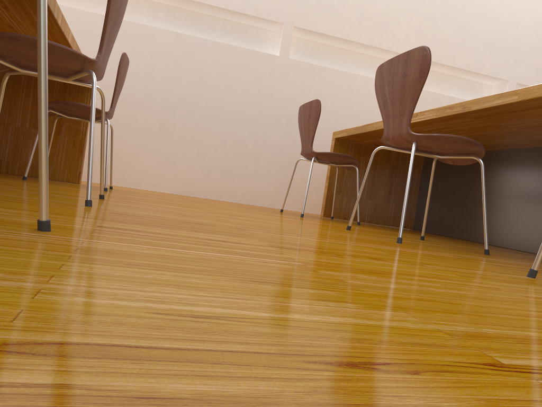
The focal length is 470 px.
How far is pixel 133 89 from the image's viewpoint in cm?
347

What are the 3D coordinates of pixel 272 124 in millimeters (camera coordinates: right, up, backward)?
(15, 634, -3761)

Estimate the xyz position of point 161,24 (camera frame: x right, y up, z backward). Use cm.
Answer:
(-87, 141, -370)

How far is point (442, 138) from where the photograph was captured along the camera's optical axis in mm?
1646

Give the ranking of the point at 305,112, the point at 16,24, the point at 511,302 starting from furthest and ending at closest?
the point at 305,112
the point at 16,24
the point at 511,302

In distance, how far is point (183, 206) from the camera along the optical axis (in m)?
1.88

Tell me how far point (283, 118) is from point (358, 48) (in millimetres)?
973

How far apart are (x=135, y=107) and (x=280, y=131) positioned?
1131 millimetres

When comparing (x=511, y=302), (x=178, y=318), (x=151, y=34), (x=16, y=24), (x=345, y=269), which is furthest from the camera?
(x=151, y=34)

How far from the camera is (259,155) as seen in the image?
3.75 meters

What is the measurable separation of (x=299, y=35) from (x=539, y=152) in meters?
2.22

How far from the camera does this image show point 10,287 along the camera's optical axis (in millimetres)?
346

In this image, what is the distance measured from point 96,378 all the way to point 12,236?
0.43 metres

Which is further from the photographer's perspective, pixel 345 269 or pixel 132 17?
pixel 132 17

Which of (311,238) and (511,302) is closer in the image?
(511,302)

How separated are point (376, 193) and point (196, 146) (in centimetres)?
140

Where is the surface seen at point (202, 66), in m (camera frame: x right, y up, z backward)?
(-0.52, 1.05, -3.59)

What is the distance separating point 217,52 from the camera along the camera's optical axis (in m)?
3.62

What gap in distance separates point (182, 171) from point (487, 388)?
343 centimetres

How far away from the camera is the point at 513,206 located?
2.59 m

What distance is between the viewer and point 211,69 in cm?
361

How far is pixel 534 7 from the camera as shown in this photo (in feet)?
14.3

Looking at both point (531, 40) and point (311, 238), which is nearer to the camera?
point (311, 238)
